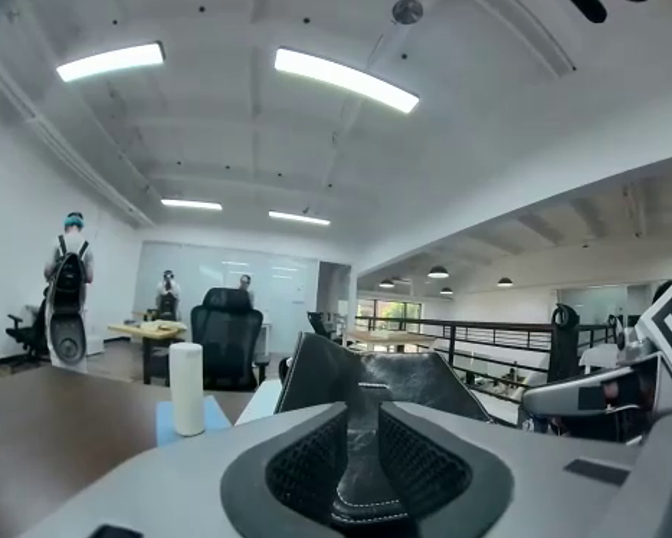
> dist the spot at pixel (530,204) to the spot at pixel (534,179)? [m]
roughly 0.28m
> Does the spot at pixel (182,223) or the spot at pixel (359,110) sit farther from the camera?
the spot at pixel (182,223)
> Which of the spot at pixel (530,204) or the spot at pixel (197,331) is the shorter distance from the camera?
the spot at pixel (197,331)
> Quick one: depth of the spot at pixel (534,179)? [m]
roughly 1.62m
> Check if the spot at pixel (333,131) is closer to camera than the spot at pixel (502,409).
no
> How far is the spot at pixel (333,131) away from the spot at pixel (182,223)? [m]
roughly 4.14m
